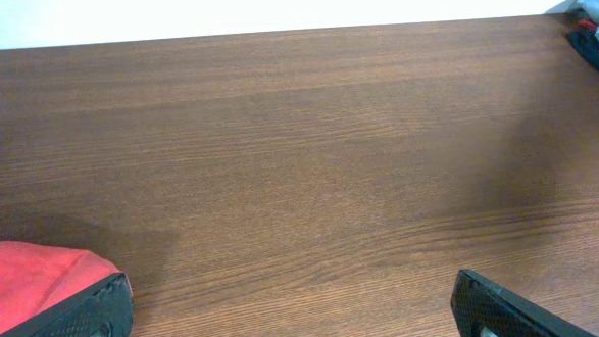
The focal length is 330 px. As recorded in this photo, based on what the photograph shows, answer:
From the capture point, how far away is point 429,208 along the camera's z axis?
39.2 cm

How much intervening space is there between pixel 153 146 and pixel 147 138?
0.016m

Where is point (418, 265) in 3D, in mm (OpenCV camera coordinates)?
(127, 102, 351)

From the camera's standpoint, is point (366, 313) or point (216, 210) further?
point (216, 210)

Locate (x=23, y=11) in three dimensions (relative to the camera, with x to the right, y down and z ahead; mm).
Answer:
(-380, -216, 450)

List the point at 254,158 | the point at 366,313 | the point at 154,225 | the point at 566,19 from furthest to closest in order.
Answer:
the point at 566,19 > the point at 254,158 > the point at 154,225 > the point at 366,313

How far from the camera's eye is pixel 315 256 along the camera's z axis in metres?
0.346

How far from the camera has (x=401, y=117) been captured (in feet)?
1.550

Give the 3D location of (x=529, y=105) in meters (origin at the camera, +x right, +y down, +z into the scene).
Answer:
(0.353, -0.096, 0.511)

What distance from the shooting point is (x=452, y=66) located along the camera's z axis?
550mm

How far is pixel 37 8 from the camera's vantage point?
45.2cm

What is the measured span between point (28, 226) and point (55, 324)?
0.361 m

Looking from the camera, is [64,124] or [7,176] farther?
[64,124]

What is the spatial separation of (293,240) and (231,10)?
37.7 centimetres

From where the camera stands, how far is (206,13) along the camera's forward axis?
0.513m

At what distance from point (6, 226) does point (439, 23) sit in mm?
713

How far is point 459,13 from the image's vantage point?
62.3 centimetres

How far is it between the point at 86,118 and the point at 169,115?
106 millimetres

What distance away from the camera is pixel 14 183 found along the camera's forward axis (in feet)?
1.198

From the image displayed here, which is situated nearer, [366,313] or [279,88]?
[366,313]

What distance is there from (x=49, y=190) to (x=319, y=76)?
381 mm

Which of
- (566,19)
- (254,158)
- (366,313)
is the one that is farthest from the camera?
(566,19)

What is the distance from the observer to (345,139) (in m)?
0.441
